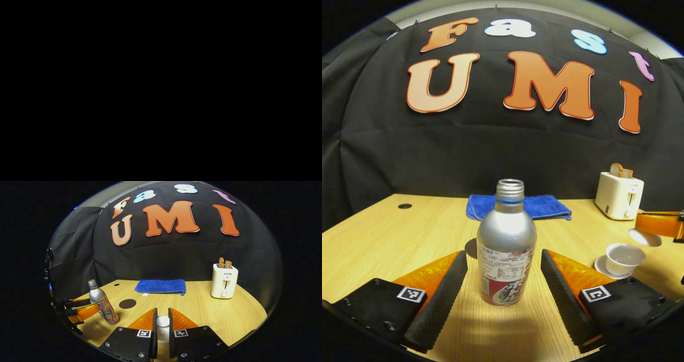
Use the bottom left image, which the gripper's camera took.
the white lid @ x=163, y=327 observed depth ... 93 mm.
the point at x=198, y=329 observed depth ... 62 mm.
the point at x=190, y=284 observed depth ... 514 mm.
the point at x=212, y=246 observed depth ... 403 mm.
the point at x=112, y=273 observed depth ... 792 mm.
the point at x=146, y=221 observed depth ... 467 mm.
